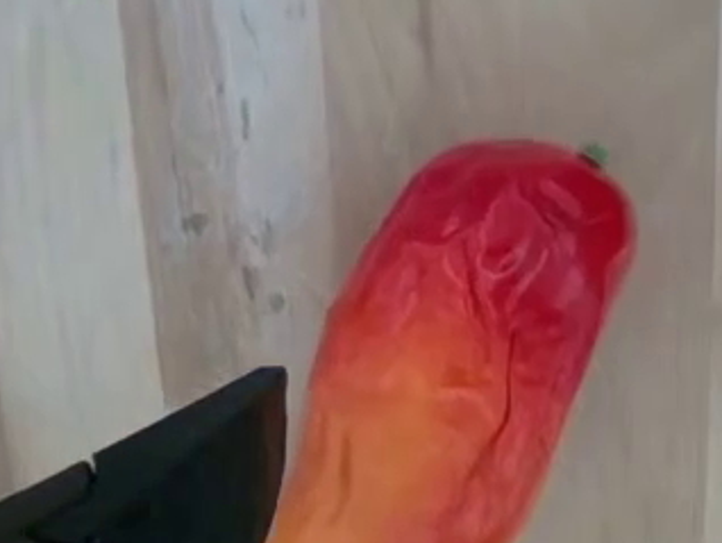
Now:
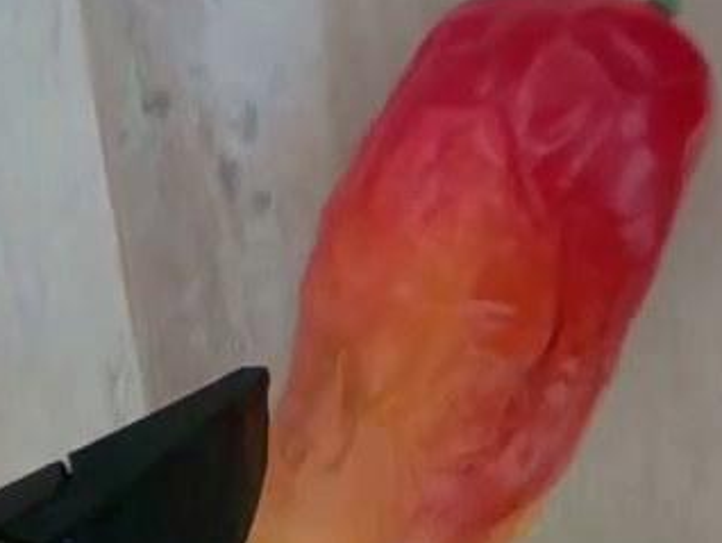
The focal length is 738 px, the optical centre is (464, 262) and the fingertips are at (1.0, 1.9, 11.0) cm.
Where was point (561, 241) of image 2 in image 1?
[511, 345]
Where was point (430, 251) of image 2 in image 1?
[409, 353]
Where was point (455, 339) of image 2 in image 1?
[428, 420]
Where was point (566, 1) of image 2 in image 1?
[515, 158]
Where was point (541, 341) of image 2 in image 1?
[496, 422]
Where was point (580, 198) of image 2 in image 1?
[525, 312]
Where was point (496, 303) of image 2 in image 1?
[461, 392]
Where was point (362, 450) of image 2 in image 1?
[354, 509]
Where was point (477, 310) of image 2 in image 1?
[446, 397]
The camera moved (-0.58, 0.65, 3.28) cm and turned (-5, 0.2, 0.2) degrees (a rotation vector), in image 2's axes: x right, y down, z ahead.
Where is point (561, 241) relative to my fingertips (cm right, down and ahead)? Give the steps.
Match in image 1: (511, 345)
Lens distortion: small
Corrected for the turn = (511, 345) rotated by (5, -0.2, -0.2) degrees = (508, 280)
Parallax in x = 508 - 561 = -53 px
Pixels from centre = 508 - 464 = 44 px
Depth = (focal length * move right - pixels from centre * move ahead) / parallax = (738 * (-0.58) - 44 * 3.28) / (-53) = (-428.04 - 144.32) / (-53) = -572.36 / (-53) = 10.8 cm
Right of the camera = (x - centre x) * depth / focal length = (561 - 464) * 10.8 / 738 = 1.4 cm
Down from the camera = (y - centre y) * depth / focal length = (241 - 262) * 10.8 / 738 = -0.3 cm
Offset = (right, down, depth) - fingertips = (1.4, -0.3, 10.8) - (1.0, 1.9, 11.0) = (0.4, -2.2, -0.2) cm
Would the fingertips close on that exact spot? no
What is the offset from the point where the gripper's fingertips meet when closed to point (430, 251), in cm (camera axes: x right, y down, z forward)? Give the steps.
Match in image 1: (409, 353)
Lens distortion: small
Corrected for the turn = (409, 353) rotated by (5, -0.2, -0.2) degrees = (407, 288)
Parallax in y = 288 - 251 = 37 px
Pixels from centre = 288 - 262 = 26 px
Depth = (focal length * move down - pixels from centre * move ahead) / parallax = (738 * 0.65 - 26 * 3.28) / 37 = (479.7 - 85.28) / 37 = 394.42 / 37 = 10.7 cm
Right of the camera = (x - centre x) * depth / focal length = (430 - 464) * 10.7 / 738 = -0.5 cm
Down from the camera = (y - centre y) * depth / focal length = (251 - 262) * 10.7 / 738 = -0.2 cm
Offset = (right, down, depth) - fingertips = (-0.5, -0.2, 10.7) - (1.0, 1.9, 11.0) = (-1.5, -2.1, -0.3) cm
Would the fingertips close on that exact spot? no
